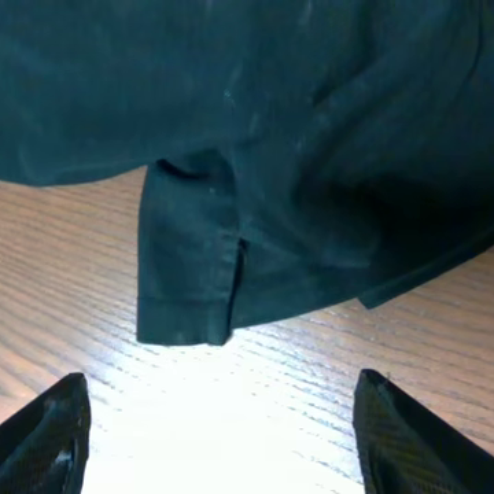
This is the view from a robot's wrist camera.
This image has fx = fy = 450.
<question>How far ahead of the fingertips, in the direction they point, is the dark cloth at (361, 129)?</question>
<answer>About 9.0 cm</answer>
<question>How far across, left or right, is the dark cloth at (361, 129) from the jaws?</question>
<answer>Right: 5.1 cm</answer>
